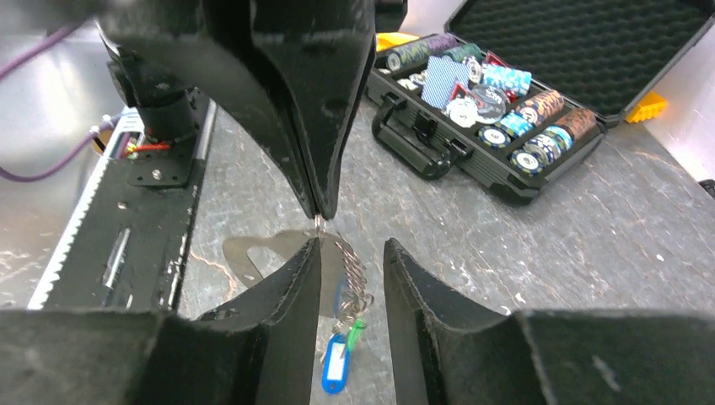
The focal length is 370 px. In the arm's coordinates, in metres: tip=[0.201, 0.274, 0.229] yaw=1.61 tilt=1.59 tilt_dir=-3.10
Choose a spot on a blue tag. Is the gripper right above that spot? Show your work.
Blue tag: pixel (335, 352)
Spot straight below the gripper: (328, 382)
Gap right in the image: about 0.006 m
Gap up in the image: about 0.024 m
Image right, in the arm's axes = (cos(yaw), sin(yaw)) = (cos(1.61), sin(1.61)) = (-0.039, 0.999)
Image up, in the arm's axes = (-sin(yaw), cos(yaw)) = (-0.999, -0.039)
Move = gap right * image right + gap up * image up = 0.006 * (-0.039, 0.999) + 0.024 * (-0.999, -0.039) = (-0.024, 0.005) m
Goal = tip + move = (0.201, 0.274) + (-0.024, 0.005) = (0.177, 0.279) m
Length of the move = sqrt((-0.024)^2 + 0.005^2) = 0.025 m
Lined up (within 0.02 m)? 0.025 >= 0.02, so no
